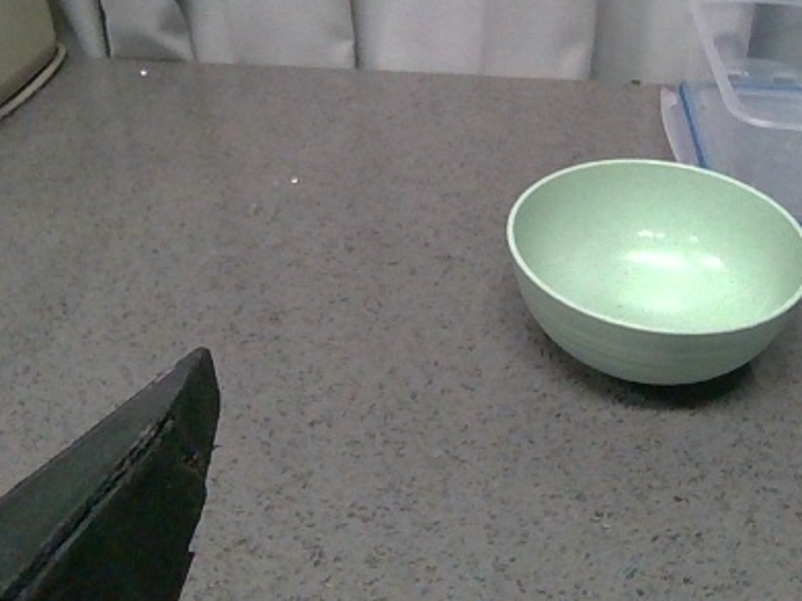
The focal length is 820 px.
How far off is the green bowl at x=661, y=271 from the hand's fingertips, in millimetres? Just the number. 338
